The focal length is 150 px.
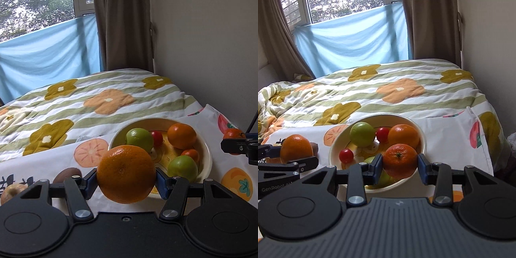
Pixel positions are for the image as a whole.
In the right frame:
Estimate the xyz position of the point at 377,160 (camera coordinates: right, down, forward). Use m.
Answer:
(-0.008, 0.027, 0.122)

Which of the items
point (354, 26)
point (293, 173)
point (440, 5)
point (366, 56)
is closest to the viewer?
point (293, 173)

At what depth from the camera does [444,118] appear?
36.4cm

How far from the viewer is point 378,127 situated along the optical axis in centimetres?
37.1

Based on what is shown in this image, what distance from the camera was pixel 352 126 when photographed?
1.172 feet

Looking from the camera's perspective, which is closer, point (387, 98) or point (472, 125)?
point (472, 125)

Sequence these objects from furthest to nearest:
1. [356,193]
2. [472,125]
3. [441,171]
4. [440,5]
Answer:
[440,5] > [472,125] > [441,171] > [356,193]

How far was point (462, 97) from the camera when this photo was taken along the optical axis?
2.230 feet

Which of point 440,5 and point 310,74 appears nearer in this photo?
point 440,5

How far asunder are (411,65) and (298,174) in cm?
116.5

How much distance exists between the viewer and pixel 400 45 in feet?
4.670

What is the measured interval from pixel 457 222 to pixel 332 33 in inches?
71.09

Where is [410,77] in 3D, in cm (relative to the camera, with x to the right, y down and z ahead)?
(16.1, -35.6, 97.8)

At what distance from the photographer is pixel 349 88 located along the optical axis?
1.037 metres

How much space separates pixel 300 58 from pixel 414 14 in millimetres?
1380

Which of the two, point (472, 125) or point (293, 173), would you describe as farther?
point (472, 125)

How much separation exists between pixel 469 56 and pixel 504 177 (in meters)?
1.027

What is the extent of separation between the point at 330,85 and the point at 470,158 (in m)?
1.195

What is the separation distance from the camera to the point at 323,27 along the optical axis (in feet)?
4.136

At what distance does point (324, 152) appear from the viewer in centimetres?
35.4

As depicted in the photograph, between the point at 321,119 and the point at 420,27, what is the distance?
3.787ft

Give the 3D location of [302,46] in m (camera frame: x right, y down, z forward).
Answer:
(-1.069, -0.988, 1.390)

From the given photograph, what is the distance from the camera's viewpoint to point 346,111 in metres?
0.811
